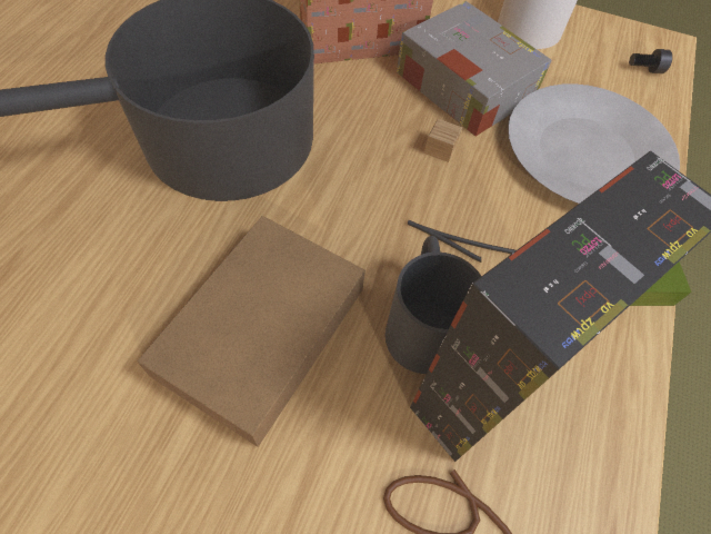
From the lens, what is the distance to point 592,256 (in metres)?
0.276

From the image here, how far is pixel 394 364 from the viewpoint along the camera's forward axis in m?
0.476

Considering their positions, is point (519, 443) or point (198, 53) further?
point (198, 53)

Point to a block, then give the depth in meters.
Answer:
[442, 140], 0.582 meters

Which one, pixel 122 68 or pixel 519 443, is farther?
pixel 122 68

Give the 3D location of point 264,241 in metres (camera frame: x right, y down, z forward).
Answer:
(-0.085, -0.023, 0.488)

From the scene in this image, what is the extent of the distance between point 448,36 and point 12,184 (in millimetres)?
520

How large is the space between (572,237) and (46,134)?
582 millimetres

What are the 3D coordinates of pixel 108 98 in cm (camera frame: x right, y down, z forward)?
(-23.0, -15.7, 48.5)

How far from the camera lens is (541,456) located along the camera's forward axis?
1.445 feet

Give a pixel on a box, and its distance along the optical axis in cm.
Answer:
(254,328), 44.3 cm

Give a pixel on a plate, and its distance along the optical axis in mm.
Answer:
[583,137], 633 mm

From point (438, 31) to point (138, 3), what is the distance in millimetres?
422

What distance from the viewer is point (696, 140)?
151.1 centimetres

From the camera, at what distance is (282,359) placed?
430mm

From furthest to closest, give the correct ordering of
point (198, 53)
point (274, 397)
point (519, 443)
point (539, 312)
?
point (198, 53), point (519, 443), point (274, 397), point (539, 312)

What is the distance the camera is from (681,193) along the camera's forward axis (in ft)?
0.990

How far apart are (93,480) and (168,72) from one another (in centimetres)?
43.9

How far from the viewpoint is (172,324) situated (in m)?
0.441

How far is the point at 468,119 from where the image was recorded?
62.2 centimetres
